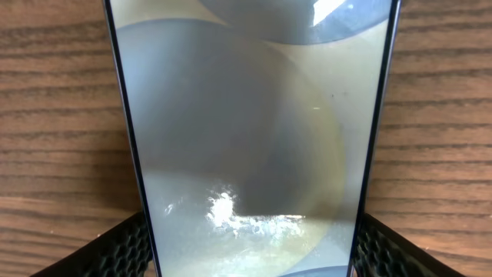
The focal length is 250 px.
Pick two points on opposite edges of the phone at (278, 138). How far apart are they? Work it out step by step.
Physical span ≈ 7.9 cm
Opposite edges: (129, 138), (375, 138)
Span in the image = 375 - 129 = 246 px
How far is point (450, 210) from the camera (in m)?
0.093
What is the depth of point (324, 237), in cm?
8.9
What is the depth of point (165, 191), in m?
0.085
